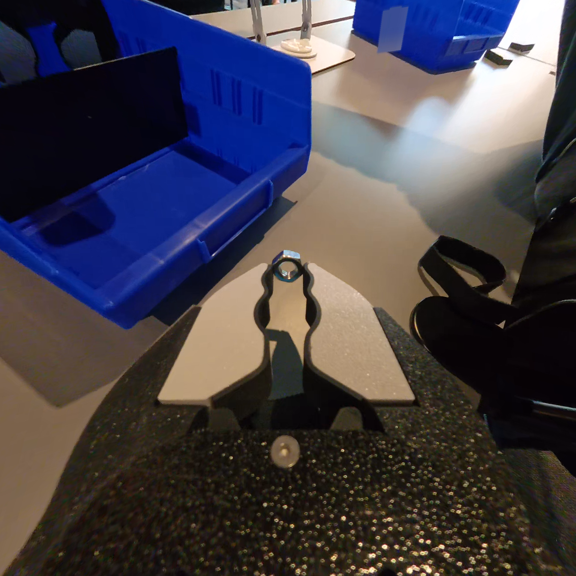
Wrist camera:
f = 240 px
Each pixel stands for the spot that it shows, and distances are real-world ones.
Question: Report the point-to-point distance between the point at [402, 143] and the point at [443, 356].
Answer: 12.1 inches

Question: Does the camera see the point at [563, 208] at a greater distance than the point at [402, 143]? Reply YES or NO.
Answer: NO

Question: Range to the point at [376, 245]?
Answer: 9.2 inches

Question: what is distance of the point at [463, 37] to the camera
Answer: 19.0 inches

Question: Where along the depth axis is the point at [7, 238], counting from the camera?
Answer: 3.3 inches

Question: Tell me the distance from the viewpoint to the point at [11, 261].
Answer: 7.2 inches

